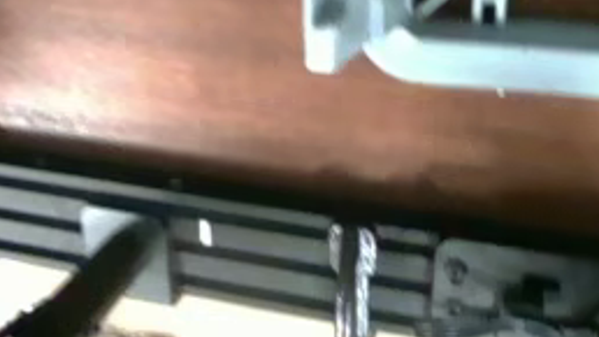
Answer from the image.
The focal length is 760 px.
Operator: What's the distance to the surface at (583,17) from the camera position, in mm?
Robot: About 279 millimetres.
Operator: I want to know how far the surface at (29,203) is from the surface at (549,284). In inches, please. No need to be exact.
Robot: About 10 inches.
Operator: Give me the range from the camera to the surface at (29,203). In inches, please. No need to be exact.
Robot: About 16 inches.
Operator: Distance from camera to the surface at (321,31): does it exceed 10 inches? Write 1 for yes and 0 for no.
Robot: 0
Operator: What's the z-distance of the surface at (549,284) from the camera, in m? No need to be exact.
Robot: About 0.32 metres.
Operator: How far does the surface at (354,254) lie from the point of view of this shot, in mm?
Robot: About 344 millimetres.
